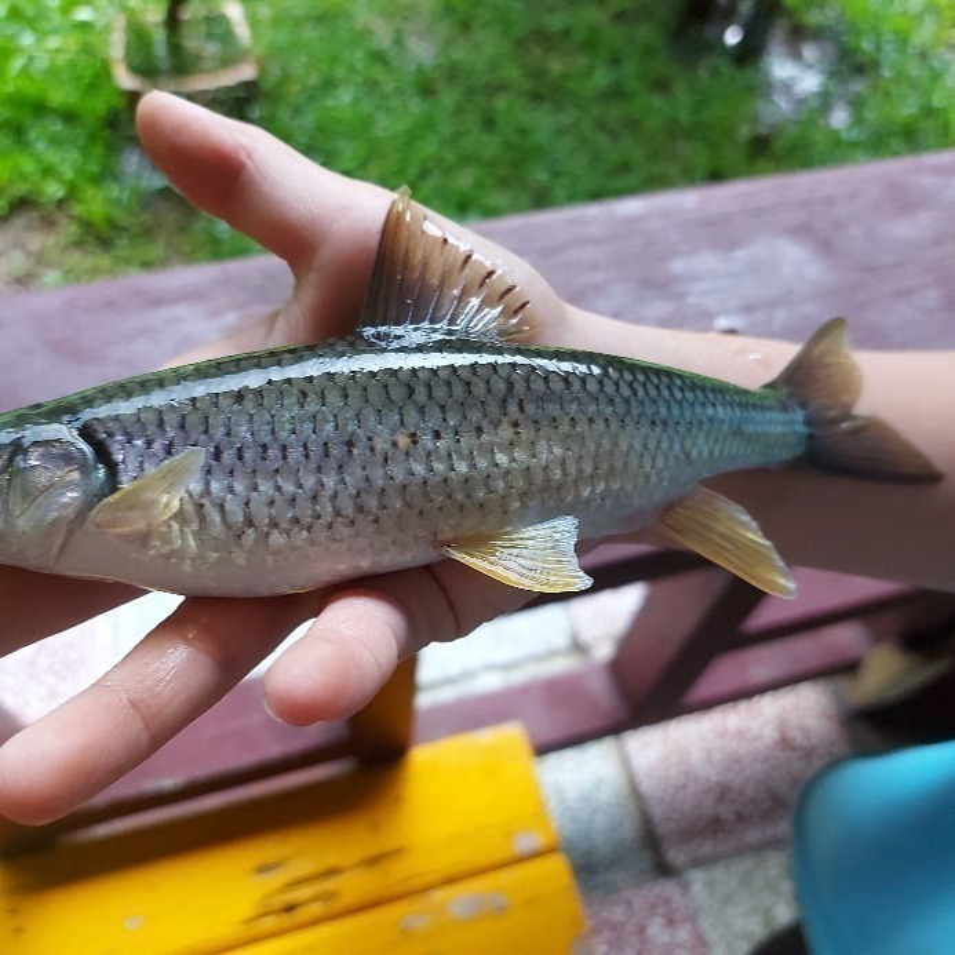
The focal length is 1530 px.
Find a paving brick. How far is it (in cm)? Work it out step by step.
Location: (733, 771)
Opposite edges: (651, 820), (835, 710)
Size in the image = √((835 − 651)² + (820 − 710)²) = 214 px
Physical size ≈ 16.0 cm
Distance from the camera = focal length × physical size / size in the image = 1530 × 16.0 / 214 = 114.4 cm
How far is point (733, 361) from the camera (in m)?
0.897
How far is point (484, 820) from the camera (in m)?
0.830
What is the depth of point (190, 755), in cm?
95.0
